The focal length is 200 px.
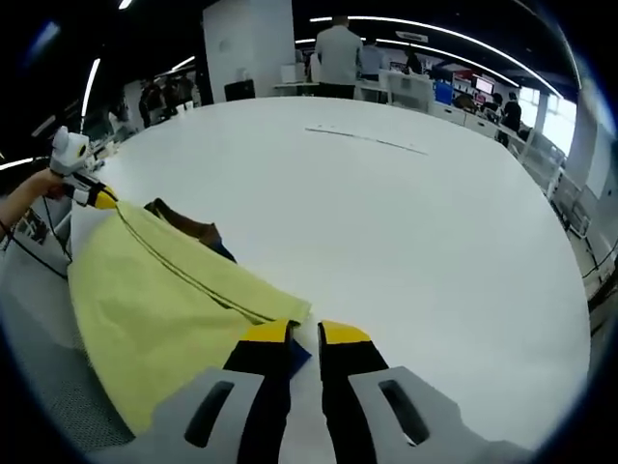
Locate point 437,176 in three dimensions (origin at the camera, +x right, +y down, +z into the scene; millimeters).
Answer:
(222, -94, 284)

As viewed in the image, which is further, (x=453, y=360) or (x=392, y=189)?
(x=392, y=189)

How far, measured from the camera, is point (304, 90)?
2.302 meters

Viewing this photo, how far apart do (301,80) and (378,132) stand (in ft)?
7.795

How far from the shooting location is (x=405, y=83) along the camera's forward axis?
126.4 centimetres

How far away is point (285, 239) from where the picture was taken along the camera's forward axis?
19.9 cm

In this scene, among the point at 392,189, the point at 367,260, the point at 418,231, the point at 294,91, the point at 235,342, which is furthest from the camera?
the point at 294,91

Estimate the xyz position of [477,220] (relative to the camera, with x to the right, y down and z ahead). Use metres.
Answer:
(0.230, -0.016, 0.202)

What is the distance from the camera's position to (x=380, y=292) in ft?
0.494

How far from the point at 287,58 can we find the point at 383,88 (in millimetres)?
1819

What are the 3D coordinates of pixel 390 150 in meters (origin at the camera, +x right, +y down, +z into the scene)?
(0.166, -0.162, 0.355)

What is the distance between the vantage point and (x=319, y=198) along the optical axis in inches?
9.64

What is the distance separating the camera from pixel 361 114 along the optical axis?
1.927 ft

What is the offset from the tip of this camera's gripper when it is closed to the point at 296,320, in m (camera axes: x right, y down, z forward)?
(-0.018, 0.005, 0.003)

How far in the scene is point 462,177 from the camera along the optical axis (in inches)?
11.22

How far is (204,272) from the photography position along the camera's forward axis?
6.28 inches

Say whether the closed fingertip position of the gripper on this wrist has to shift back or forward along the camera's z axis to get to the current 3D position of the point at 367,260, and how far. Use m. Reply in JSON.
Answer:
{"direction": "forward", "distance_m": 0.047}

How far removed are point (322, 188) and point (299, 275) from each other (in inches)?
5.23

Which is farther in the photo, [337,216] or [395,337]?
[337,216]

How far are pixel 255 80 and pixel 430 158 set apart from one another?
9.340 feet

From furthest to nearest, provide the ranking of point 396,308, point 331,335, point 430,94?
point 430,94, point 396,308, point 331,335

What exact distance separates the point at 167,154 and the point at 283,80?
93.71 inches

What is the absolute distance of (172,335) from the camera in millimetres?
114

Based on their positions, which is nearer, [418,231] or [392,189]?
[418,231]

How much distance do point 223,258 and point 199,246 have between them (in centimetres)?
3.4

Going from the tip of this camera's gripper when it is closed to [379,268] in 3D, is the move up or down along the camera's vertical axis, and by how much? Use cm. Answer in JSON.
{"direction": "up", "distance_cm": 2.4}

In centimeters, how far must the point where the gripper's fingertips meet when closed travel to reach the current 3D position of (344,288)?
3.6
